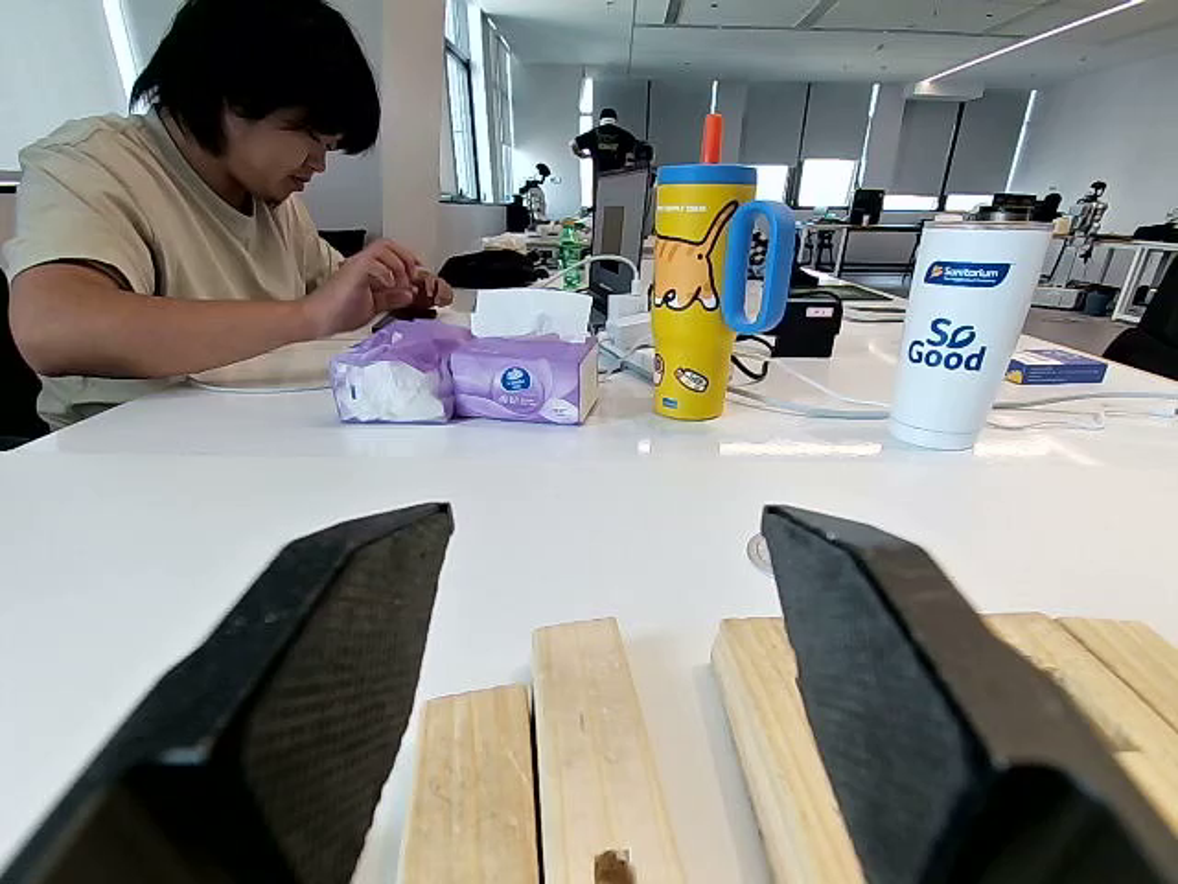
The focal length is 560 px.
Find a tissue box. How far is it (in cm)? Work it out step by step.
Position in the image: (508, 378)
Opposite edges: (524, 339), (524, 420)
Size in the image = 420 - 339 = 81 px
Physical size ≈ 7.2 cm
Distance from the camera = focal length * physical size / size in the image = 560 * 7.2 / 81 = 49.8 cm
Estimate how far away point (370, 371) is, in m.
0.47
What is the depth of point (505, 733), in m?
0.18
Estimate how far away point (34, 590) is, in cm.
27.2
